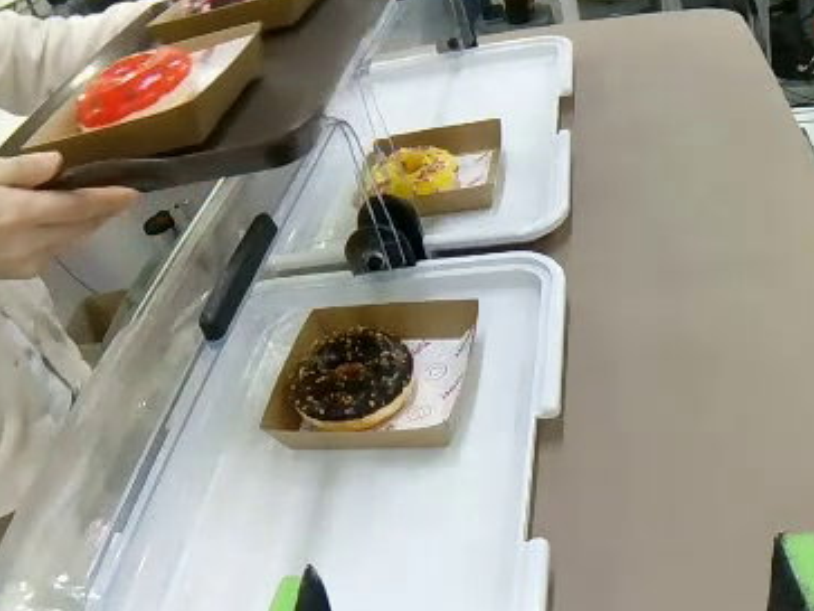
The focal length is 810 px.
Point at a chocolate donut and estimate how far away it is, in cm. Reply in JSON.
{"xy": [352, 381], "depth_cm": 57.5}
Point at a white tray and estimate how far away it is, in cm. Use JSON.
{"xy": [421, 549], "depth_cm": 48.7}
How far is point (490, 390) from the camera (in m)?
0.578
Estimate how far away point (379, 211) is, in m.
0.655
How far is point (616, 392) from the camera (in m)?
0.560
